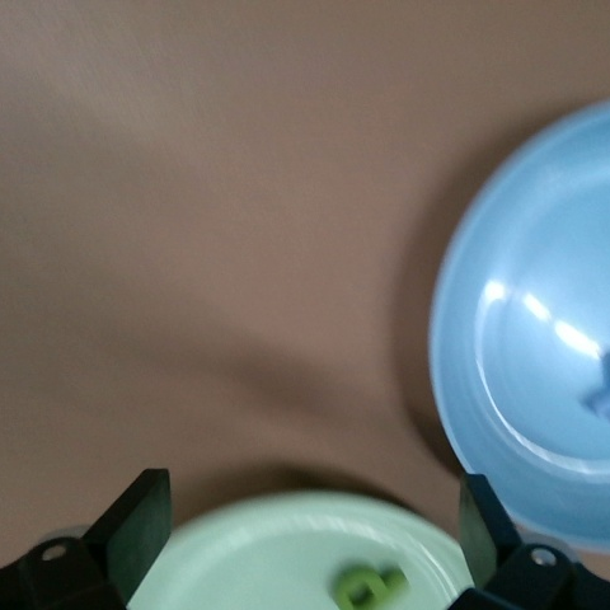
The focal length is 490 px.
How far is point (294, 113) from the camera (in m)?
0.203
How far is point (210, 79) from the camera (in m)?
0.196
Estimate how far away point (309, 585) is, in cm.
23.2
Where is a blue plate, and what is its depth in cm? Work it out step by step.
Position in the image: (590, 331)
Edges: (590, 108), (590, 548)
Span in the image = 548 - 108 = 440 px
Actual span ≈ 19.5 cm
Depth = focal length * actual span / span in the image = 490 * 19.5 / 440 = 21.7 cm
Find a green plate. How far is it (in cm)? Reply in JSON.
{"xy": [290, 552], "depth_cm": 22.8}
